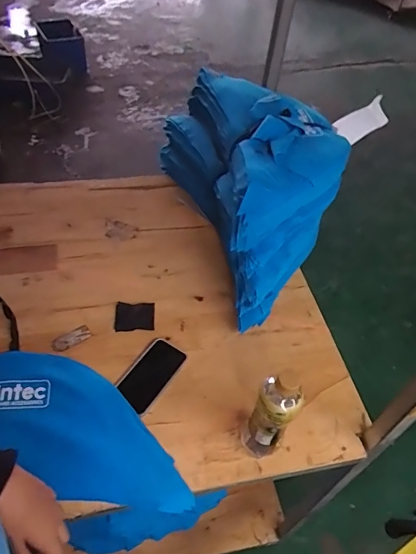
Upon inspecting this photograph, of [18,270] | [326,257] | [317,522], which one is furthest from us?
[326,257]

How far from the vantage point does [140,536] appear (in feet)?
3.276

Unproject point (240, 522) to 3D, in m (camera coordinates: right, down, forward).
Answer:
(0.094, 0.704, 1.218)

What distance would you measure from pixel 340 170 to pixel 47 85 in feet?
7.717

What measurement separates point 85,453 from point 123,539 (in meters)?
0.465

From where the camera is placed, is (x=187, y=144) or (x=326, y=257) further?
(x=326, y=257)

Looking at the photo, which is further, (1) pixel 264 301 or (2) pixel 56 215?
(2) pixel 56 215

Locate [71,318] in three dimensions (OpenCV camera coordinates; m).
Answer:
(-0.267, 0.081, 0.832)

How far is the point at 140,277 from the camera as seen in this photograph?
90.8 centimetres

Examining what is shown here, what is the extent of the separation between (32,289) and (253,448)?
0.539m

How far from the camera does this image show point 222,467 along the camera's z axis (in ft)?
2.220

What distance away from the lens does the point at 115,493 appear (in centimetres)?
63.4

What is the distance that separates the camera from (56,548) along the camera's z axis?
475 mm

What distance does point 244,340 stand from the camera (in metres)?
0.833

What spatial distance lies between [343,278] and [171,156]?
1250 millimetres

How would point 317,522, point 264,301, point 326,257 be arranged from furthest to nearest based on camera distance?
point 326,257
point 317,522
point 264,301

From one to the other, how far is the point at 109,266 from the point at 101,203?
215 mm

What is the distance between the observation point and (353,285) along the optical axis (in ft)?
6.678

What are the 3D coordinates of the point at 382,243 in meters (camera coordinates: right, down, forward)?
(0.902, -0.172, 2.196)

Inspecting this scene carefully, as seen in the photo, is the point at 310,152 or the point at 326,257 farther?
the point at 326,257

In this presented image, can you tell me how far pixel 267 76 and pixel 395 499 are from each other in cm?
130.5

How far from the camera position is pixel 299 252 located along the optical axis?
2.714 feet

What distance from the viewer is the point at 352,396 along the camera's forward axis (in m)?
0.775
